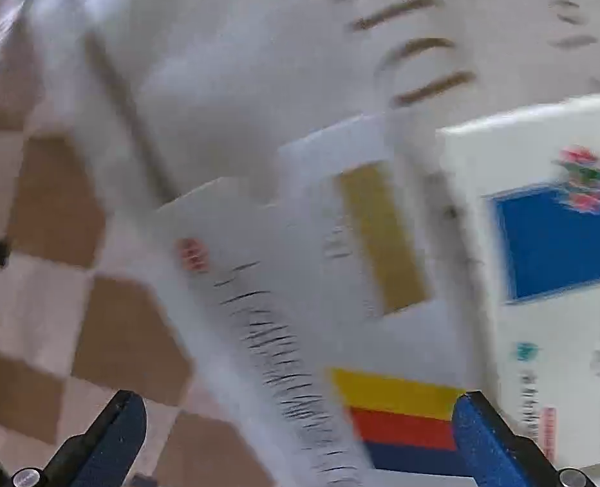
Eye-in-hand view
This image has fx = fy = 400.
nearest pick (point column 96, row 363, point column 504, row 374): point column 504, row 374
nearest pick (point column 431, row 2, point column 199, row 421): point column 431, row 2
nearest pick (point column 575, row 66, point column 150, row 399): point column 575, row 66
